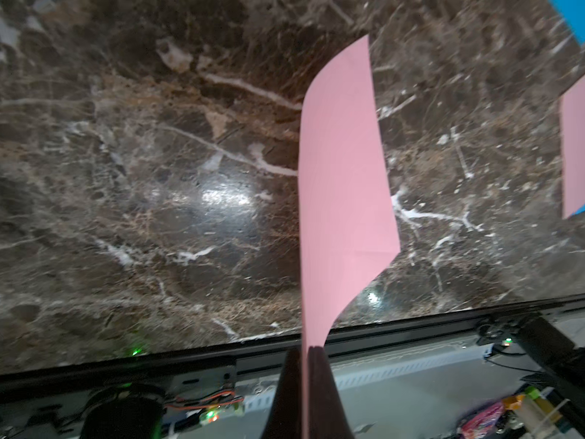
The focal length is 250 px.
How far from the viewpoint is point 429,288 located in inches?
11.97

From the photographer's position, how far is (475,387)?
54.5 centimetres

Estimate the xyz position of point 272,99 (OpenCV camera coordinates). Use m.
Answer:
(-0.012, -0.071, 0.156)

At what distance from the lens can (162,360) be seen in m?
0.240

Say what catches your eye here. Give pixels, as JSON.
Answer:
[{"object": "pink paper", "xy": [340, 190]}]

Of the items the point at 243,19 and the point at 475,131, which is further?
the point at 475,131

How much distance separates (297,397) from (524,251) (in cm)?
40.6

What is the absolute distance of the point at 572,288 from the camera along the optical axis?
0.428 m

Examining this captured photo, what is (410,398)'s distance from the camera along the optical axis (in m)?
0.468

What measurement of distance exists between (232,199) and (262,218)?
27mm

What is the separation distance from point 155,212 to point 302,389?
0.147 meters

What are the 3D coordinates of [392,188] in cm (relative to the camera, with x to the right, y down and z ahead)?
(8.9, -2.5, 21.3)

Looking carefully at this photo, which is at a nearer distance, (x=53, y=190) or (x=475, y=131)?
(x=53, y=190)

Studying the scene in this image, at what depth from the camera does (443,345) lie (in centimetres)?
38.4

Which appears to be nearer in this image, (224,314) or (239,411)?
(224,314)

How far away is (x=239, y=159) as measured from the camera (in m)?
0.169

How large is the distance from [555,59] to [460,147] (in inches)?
3.70

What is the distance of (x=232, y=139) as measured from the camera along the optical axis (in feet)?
0.530
